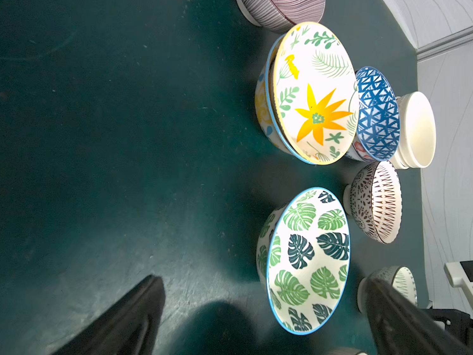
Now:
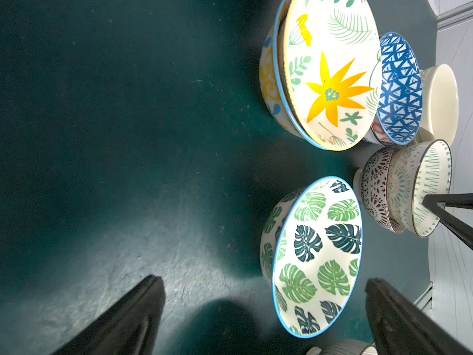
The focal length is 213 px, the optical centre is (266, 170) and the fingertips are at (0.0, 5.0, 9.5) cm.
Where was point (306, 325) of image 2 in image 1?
[299, 323]
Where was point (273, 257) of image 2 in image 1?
[267, 256]
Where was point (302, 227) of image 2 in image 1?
[295, 236]
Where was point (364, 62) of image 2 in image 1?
[344, 92]
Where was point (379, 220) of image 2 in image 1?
[367, 231]
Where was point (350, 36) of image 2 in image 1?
[330, 71]
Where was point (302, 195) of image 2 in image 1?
[292, 202]
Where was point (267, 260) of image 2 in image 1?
[262, 260]
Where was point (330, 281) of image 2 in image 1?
[321, 286]
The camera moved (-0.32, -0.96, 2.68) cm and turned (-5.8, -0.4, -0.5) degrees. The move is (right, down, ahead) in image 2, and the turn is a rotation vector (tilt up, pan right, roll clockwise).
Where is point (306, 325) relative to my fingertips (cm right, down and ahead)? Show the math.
Match in image 1: (299, 323)
Lens distortion: small
Without the rotation = (299, 323) rotated by (5.8, 0.4, 0.5) degrees = (297, 293)
Disparity in y = 293 - 325 = -32 px
Pixels from centre = 293 - 170 = 123 px
Depth = (focal length * move down - pixels from centre * move ahead) / disparity = (213 * (-0.96) - 123 * 2.68) / (-32) = (-204.48 - 329.64) / (-32) = -534.12 / (-32) = 16.7 cm
Right of the camera ~ 3.2 cm
Down from the camera ~ 11.4 cm
Offset = (right, down, depth) - fingertips = (3.2, 11.4, 16.7) - (0.0, 5.0, 9.5) = (3.2, 6.4, 7.2) cm
Is that point where the fingertips would close? no
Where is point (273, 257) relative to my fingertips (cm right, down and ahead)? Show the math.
Match in image 1: (267, 256)
Lens distortion: small
Without the rotation = (267, 256) rotated by (5.8, 0.4, 0.5) degrees = (268, 232)
Disparity in y = 232 - 257 = -25 px
Pixels from centre = 232 - 170 = 62 px
Depth = (focal length * move down - pixels from centre * move ahead) / disparity = (213 * (-0.96) - 62 * 2.68) / (-25) = (-204.48 - 166.16) / (-25) = -370.64 / (-25) = 14.8 cm
Right of the camera ~ 0.5 cm
Down from the camera ~ 5.7 cm
Offset = (right, down, depth) - fingertips = (0.5, 5.7, 14.8) - (0.0, 5.0, 9.5) = (0.5, 0.7, 5.3) cm
Is that point where the fingertips would close? no
